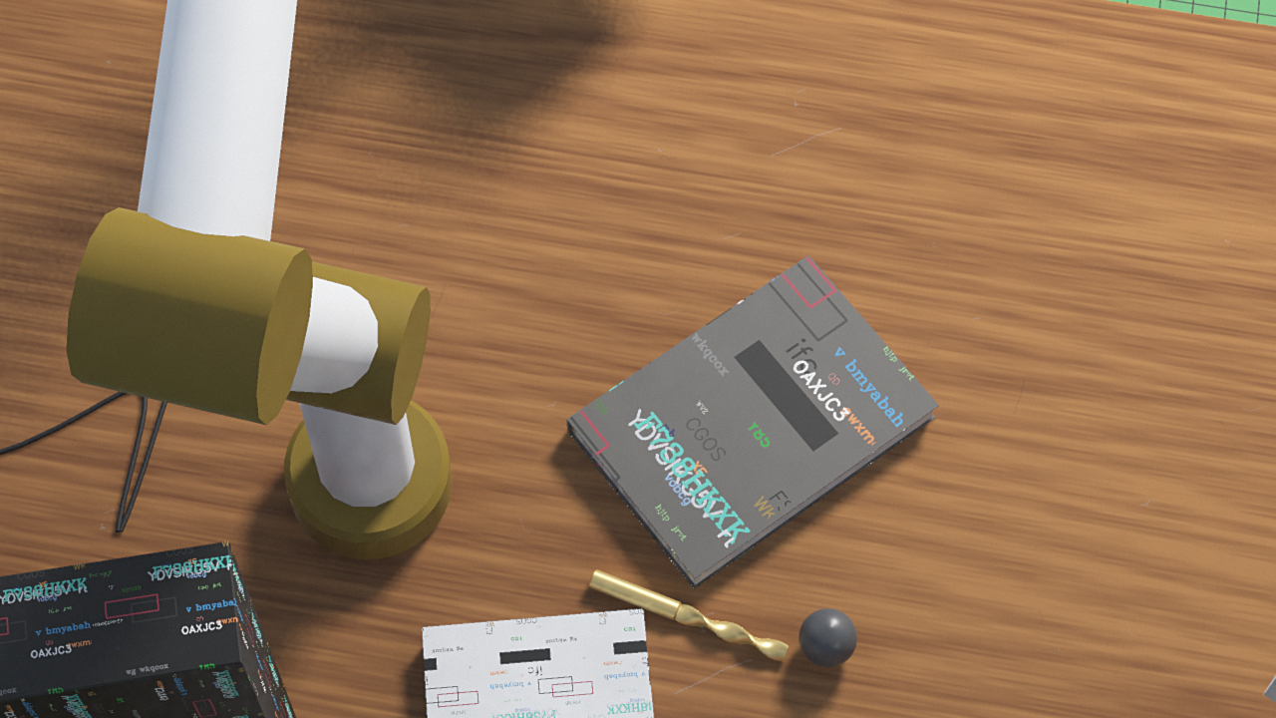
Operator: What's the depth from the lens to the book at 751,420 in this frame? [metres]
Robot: 1.47 m
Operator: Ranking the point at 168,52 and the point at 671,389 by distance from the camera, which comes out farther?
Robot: the point at 671,389
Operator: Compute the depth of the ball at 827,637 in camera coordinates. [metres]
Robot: 1.40 m
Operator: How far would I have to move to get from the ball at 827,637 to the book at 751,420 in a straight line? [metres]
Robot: 0.14 m
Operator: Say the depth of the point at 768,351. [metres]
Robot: 1.49 m
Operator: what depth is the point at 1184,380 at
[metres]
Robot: 1.50 m
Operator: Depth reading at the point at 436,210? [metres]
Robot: 1.55 m
